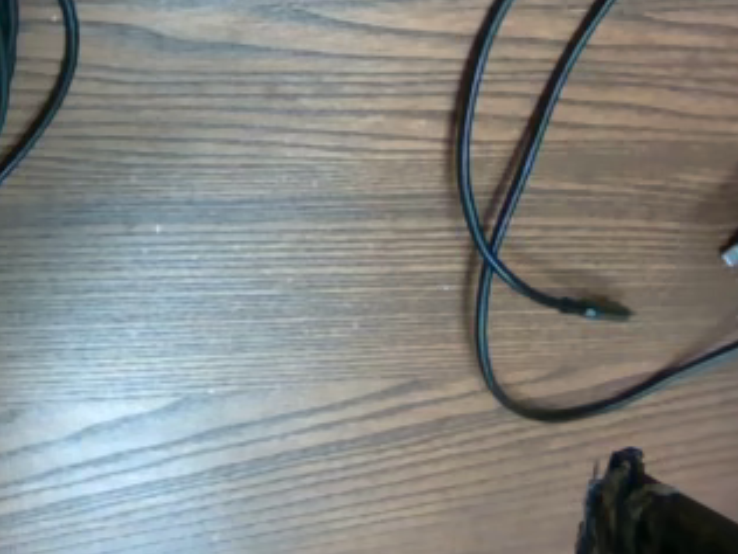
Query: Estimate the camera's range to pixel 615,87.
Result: 12.9 in
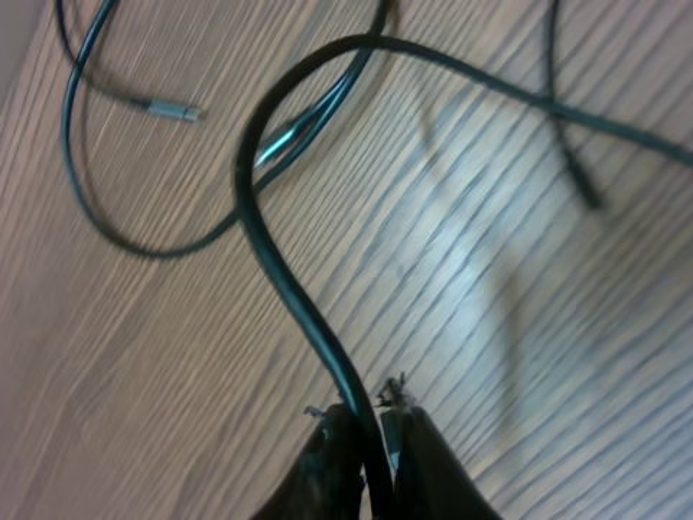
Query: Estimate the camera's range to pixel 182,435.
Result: 11.9 in
